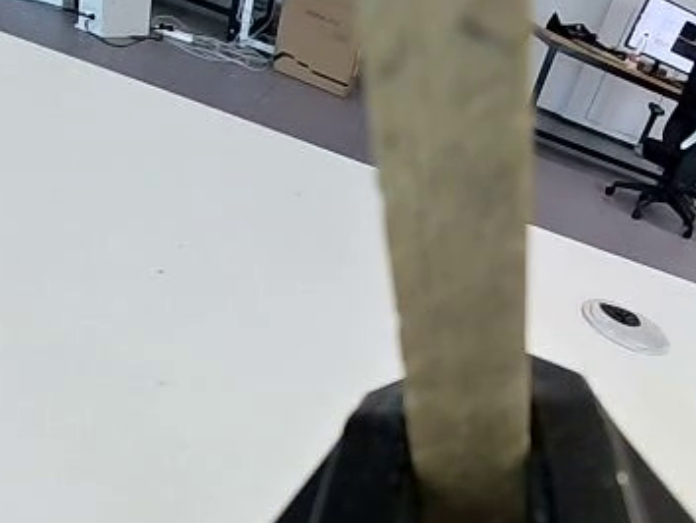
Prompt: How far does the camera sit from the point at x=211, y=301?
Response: 0.30 metres

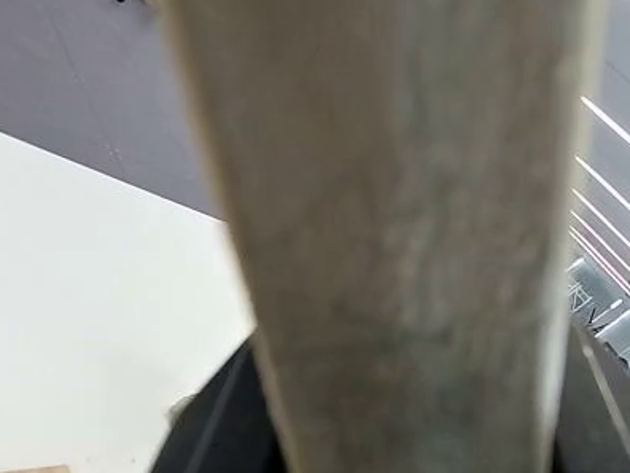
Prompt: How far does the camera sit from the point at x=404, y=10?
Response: 0.04 metres

